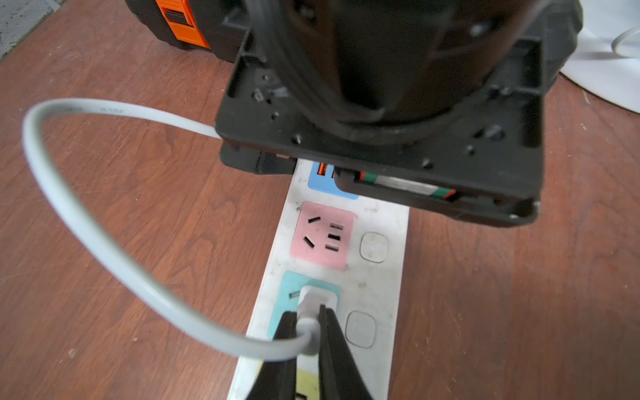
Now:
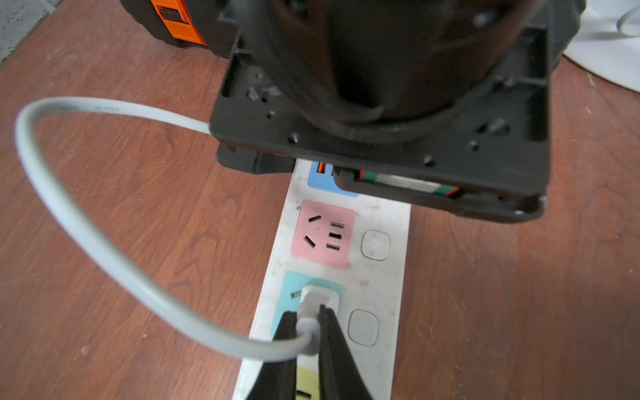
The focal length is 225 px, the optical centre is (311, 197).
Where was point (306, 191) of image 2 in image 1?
[306, 192]
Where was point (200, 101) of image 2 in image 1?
[201, 103]
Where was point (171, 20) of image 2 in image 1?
[176, 22]
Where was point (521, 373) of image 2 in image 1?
[517, 387]
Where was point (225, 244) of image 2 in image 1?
[221, 247]
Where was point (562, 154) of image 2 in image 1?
[559, 169]
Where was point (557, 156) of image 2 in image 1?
[553, 170]
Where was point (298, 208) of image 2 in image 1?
[298, 209]
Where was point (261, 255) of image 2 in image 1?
[258, 259]
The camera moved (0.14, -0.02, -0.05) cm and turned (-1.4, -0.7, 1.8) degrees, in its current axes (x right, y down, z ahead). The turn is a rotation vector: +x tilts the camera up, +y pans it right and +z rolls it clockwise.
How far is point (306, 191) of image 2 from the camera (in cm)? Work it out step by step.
Match in image 1: (306, 192)
Lens distortion: small
Without the rotation = (306, 192) rotated by (1.4, 0.7, -1.8) degrees = (309, 187)
Parallax in y = 187 - 191 = -4 px, too small to triangulate
Depth ≈ 14.9 cm
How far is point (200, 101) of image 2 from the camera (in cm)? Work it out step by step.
Match in image 1: (201, 103)
Lens distortion: small, but non-square pixels can throw off triangulation
Depth ≈ 22.2 cm
